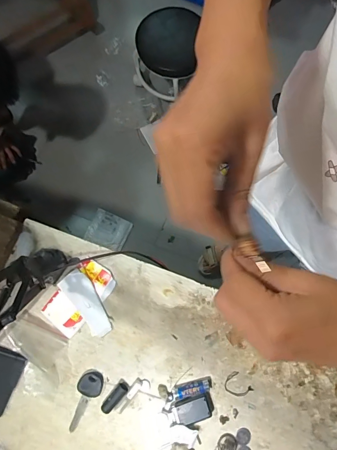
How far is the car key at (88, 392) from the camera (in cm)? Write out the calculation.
Opposite edges: (94, 369), (72, 432)
Real size ≈ 8.8 cm
Size in the image = √((94 − 72)² + (432 − 369)²) = 67 px
Focal length ≈ 310 px
Depth = focal length × real size / size in the image = 310 × 8.8 / 67 = 40.7 cm
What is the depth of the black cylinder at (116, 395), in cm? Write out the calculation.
Opposite edges: (127, 382), (102, 412)
Real size ≈ 5.2 cm
Size in the image = √((127 − 102)² + (412 − 382)²) = 39 px
Depth = focal length × real size / size in the image = 310 × 5.2 / 39 = 41.3 cm
